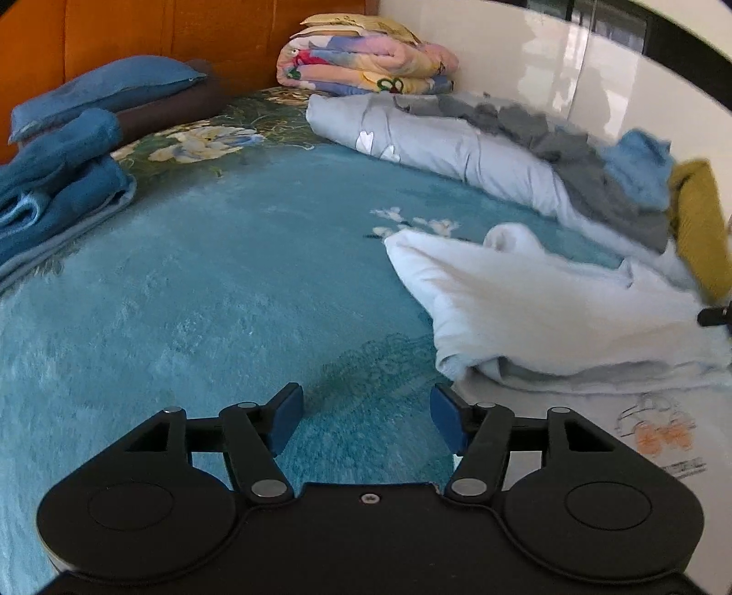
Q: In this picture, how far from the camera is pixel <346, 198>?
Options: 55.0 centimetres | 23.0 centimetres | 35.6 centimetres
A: 35.6 centimetres
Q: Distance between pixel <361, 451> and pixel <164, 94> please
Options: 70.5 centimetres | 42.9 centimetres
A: 70.5 centimetres
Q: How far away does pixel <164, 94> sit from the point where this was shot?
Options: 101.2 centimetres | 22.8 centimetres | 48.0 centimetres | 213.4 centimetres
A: 48.0 centimetres
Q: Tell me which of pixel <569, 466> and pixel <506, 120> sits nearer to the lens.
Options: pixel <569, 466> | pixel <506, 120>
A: pixel <569, 466>
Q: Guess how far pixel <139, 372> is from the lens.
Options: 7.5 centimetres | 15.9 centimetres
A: 15.9 centimetres
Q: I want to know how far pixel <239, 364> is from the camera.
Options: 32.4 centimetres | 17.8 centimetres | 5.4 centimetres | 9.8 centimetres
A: 17.8 centimetres
